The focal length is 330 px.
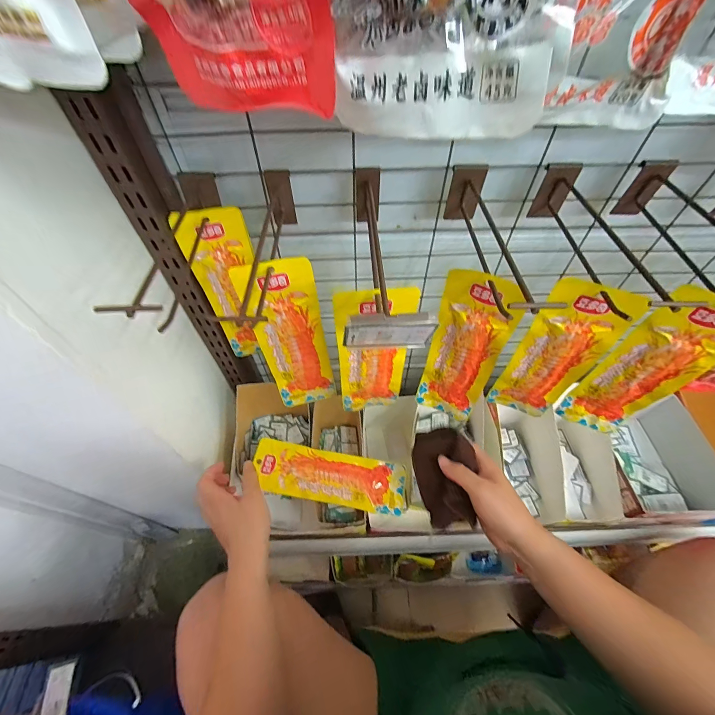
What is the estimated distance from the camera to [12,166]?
0.745ft

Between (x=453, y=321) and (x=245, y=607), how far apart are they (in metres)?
0.363

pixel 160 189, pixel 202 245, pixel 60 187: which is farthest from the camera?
pixel 202 245

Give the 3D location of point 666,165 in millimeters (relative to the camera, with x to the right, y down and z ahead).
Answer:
(312, -194, 337)

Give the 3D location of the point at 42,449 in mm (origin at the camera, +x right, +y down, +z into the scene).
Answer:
(-467, 137, 495)

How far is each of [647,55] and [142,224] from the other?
1.415 ft

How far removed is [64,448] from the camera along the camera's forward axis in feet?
1.705

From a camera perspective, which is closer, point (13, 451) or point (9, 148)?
point (9, 148)

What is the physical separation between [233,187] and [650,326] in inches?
18.25

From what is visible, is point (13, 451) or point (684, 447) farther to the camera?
point (684, 447)

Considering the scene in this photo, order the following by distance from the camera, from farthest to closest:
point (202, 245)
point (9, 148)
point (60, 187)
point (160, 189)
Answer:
1. point (202, 245)
2. point (160, 189)
3. point (60, 187)
4. point (9, 148)

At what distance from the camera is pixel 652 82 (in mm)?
228

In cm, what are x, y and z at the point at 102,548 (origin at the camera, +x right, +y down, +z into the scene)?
(-54.9, 41.0, 71.7)

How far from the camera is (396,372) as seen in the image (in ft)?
1.284

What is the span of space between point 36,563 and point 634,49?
98.4cm

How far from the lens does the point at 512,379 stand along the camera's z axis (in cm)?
41.4

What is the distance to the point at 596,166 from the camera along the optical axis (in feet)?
1.227

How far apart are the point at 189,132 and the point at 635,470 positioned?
830 millimetres

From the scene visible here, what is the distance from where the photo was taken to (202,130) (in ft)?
1.121

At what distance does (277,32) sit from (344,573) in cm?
78.4

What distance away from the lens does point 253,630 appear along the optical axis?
0.335 metres

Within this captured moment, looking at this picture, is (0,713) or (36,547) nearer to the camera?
(0,713)

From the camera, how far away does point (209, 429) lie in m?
0.516
